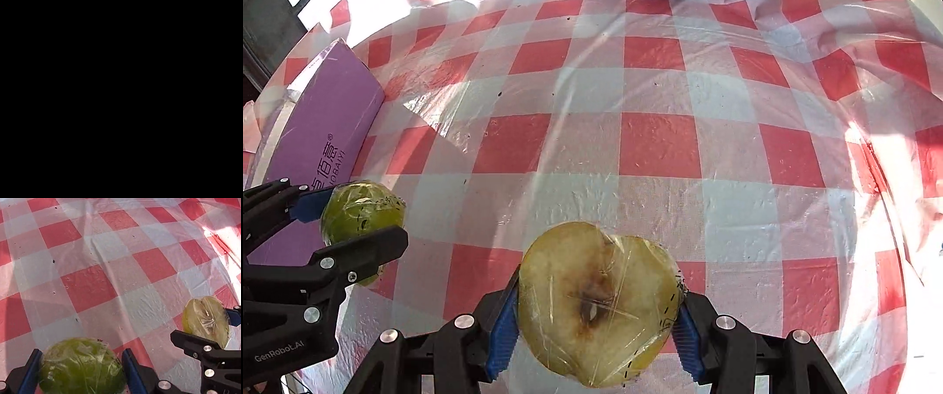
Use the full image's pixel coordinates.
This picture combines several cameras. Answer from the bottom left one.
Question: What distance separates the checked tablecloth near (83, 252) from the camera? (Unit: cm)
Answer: 23.9 cm.

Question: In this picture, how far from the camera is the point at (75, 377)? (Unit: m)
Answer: 0.080 m.

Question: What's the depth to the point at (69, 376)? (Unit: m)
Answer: 0.080 m.

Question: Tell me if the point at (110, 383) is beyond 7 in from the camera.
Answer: No.

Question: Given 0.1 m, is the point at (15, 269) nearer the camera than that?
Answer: No.

